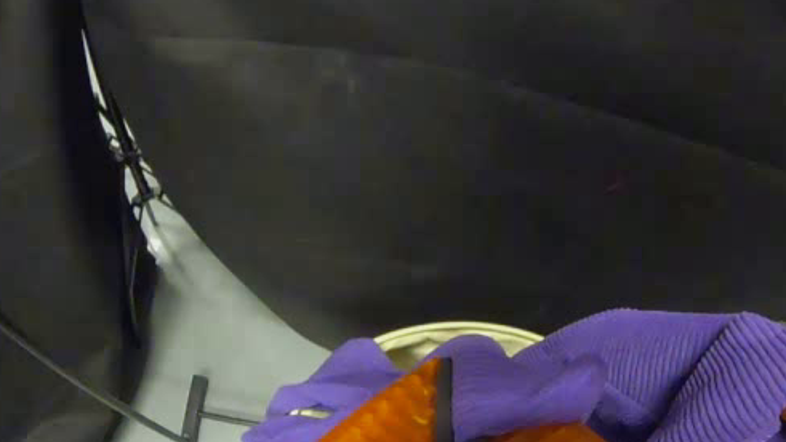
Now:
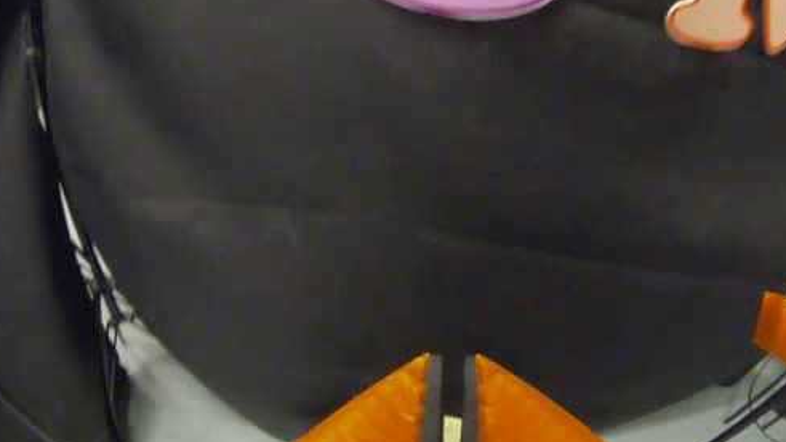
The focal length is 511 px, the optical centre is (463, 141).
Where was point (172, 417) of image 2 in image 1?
[198, 313]
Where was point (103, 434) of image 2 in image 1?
[115, 337]
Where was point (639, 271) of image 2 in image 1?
[752, 169]
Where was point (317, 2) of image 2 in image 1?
out of view
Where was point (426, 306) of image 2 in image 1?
[505, 181]
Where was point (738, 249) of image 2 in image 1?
out of view
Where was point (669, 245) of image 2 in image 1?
out of view
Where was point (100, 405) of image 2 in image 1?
[115, 301]
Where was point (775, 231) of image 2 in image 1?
out of view
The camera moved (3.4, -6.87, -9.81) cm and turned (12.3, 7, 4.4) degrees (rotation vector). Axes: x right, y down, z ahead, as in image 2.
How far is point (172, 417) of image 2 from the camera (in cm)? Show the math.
In image 1: (198, 313)
Lens distortion: too large to triangulate
Depth by eye: about 62.9 cm
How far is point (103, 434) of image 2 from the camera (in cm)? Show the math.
In image 1: (115, 337)
Lens distortion: too large to triangulate
Depth by eye: about 47.0 cm
